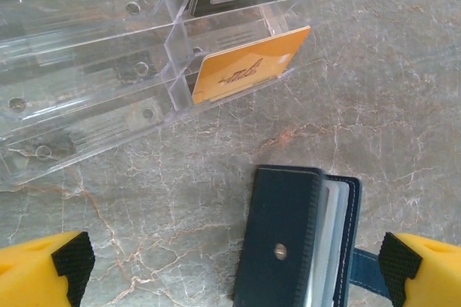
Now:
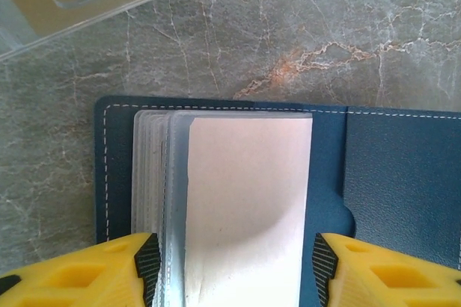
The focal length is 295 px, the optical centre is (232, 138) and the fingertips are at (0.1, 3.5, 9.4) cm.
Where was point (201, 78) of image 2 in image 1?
[247, 137]
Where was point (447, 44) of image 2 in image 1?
[373, 127]
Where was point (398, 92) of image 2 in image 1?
[346, 152]
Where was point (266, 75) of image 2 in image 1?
[276, 137]
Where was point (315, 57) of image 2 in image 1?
[300, 130]
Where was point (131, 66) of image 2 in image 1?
[218, 129]
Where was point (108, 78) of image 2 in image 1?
[209, 133]
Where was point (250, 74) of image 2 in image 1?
[268, 136]
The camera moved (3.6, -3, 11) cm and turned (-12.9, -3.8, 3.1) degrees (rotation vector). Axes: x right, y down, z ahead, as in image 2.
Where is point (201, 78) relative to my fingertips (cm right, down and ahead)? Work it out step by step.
Same point in image 1: (247, 137)
Lens distortion: small
Without the rotation = (247, 137) rotated by (12.9, 3.8, -3.1) degrees = (266, 68)
Parallax in x = 266 - 201 = 65 px
Pixels from centre = 266 - 232 = 34 px
Depth = (focal length * move right - pixels from centre * move ahead) / parallax = (295 * 3.6 - 34 * 11) / 65 = (1062 - 374) / 65 = 688 / 65 = 10.6 cm
Right of the camera = (x - centre x) * depth / focal length = (201 - 232) * 10.6 / 295 = -1.1 cm
Down from the camera = (y - centre y) * depth / focal length = (78 - 138) * 10.6 / 295 = -2.2 cm
From the fingertips = (right, down, depth) - fingertips = (-1.1, -2.2, 10.6) - (0.1, 3.5, 9.4) = (-1.2, -5.7, 1.2) cm
Between the fingers? no
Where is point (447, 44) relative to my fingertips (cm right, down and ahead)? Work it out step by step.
Same point in image 1: (373, 127)
Lens distortion: small
Without the rotation = (373, 127) rotated by (12.9, 3.8, -3.1) degrees = (401, 48)
Parallax in x = 401 - 447 = -46 px
Pixels from centre = 401 - 232 = 169 px
Depth = (focal length * move right - pixels from centre * move ahead) / parallax = (295 * 3.6 - 169 * 11) / (-46) = (1062 - 1859) / (-46) = -797 / (-46) = 17.3 cm
Right of the camera = (x - centre x) * depth / focal length = (447 - 232) * 17.3 / 295 = 12.6 cm
Down from the camera = (y - centre y) * depth / focal length = (44 - 138) * 17.3 / 295 = -5.5 cm
From the fingertips = (right, down, depth) - fingertips = (12.6, -5.5, 17.3) - (0.1, 3.5, 9.4) = (12.5, -9.0, 7.9) cm
Between the fingers? no
